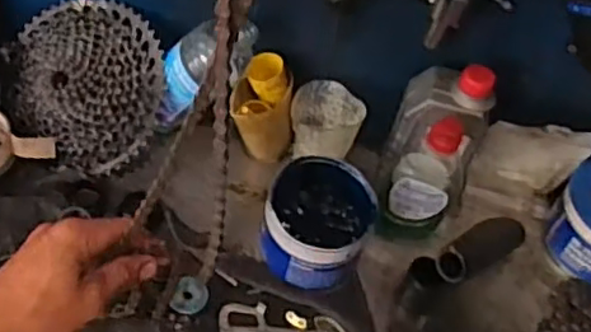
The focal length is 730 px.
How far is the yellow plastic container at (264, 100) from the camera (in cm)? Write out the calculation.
Edge pixels: (264, 52), (262, 162)
True size ≈ 12.0 cm
Apparent size = √((264 - 262)² + (162 - 52)²) = 110 px
Depth = focal length × true size / apparent size = 730 × 12.0 / 110 = 79.6 cm
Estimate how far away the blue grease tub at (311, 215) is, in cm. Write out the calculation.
Edge pixels: (314, 155), (314, 290)
True size ≈ 13.1 cm
Apparent size = 290 - 155 = 135 px
Depth = focal length × true size / apparent size = 730 × 13.1 / 135 = 70.8 cm
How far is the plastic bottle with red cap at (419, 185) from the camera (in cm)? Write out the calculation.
Edge pixels: (458, 118), (392, 236)
True size ≈ 13.5 cm
Apparent size = √((458 - 392)² + (236 - 118)²) = 135 px
Depth = focal length × true size / apparent size = 730 × 13.5 / 135 = 73.0 cm
